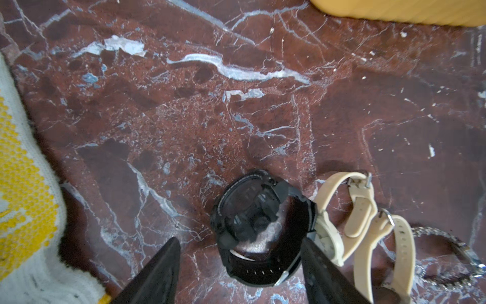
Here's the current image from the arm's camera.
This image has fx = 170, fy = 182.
What's the forward offset of the cream strap at pixel (338, 247) from the fingertips along the tool axis? Approximately 0.6 inches.
Give the lateral move that would center the gripper on the cream strap at pixel (338, 247). Right 2.6 inches.
What vertical offset, in the gripper frame, lies between the cream strap at pixel (338, 247) and the gripper's approach axis? Down 0.8 inches.
